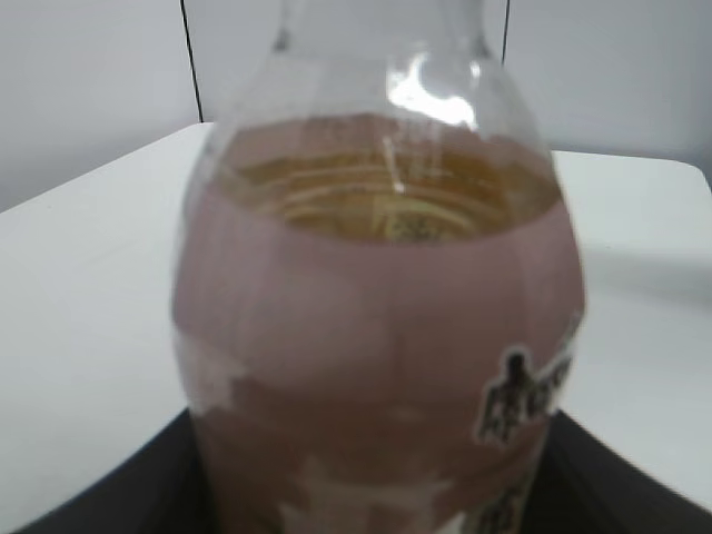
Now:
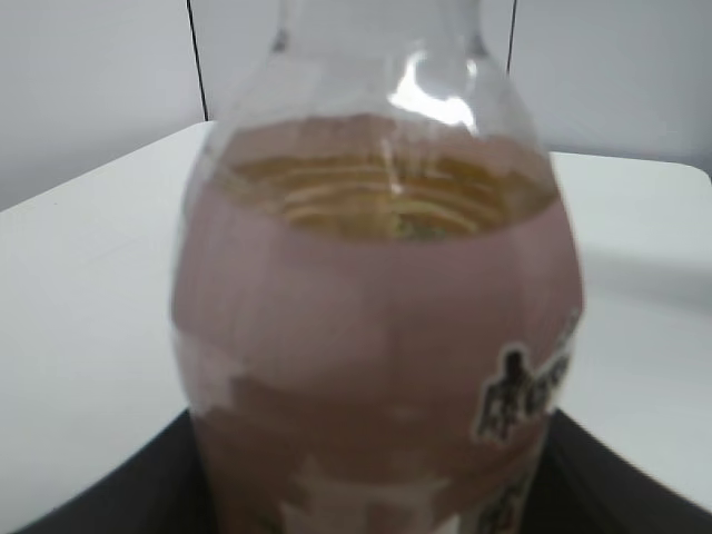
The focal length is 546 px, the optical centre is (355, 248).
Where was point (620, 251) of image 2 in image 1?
[619, 249]
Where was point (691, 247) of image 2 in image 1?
[690, 244]
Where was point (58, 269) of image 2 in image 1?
[55, 271]
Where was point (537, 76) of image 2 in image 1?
[535, 75]
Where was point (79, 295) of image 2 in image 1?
[77, 296]
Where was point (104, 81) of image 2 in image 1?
[100, 83]
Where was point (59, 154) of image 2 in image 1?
[55, 155]
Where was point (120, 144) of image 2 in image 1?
[117, 145]
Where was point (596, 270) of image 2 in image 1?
[596, 268]
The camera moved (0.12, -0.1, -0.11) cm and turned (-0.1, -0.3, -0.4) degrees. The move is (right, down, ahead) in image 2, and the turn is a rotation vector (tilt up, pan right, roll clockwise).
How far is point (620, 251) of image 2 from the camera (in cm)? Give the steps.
Match in image 1: (619, 249)
Lens distortion: small
Without the rotation = (619, 249) rotated by (0.1, 0.3, 0.4) degrees = (623, 250)
Parallax in x = 623 - 620 = 3 px, too small to triangulate
Depth by eye ~ 34.1 cm
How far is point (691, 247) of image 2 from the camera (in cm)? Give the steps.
Match in image 1: (690, 244)
Lens distortion: small
Without the rotation = (690, 244) rotated by (0.1, 0.3, 0.4) degrees = (694, 245)
Parallax in x = 694 - 691 = 3 px, too small to triangulate
Depth by eye ~ 34.6 cm
